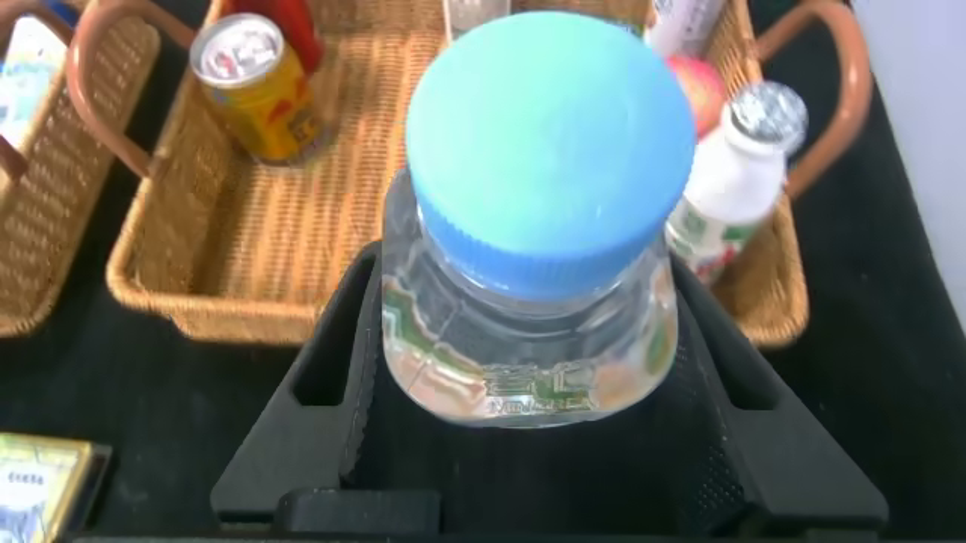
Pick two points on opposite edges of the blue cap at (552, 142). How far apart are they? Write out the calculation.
Physical span ~ 4.5 cm
Edges: (444, 251), (647, 48)
Apparent span = sqrt((647 - 444)**2 + (251 - 48)**2) = 287 px
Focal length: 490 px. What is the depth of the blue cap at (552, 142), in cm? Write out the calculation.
Distance from the camera = focal length * physical span / apparent span = 490 * 4.5 / 287 = 7.7 cm
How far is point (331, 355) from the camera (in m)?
0.103
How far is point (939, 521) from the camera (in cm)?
26.9
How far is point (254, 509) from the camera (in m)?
0.074
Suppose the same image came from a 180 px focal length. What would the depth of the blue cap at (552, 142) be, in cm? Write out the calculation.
Distance from the camera = focal length * physical span / apparent span = 180 * 4.5 / 287 = 2.8 cm
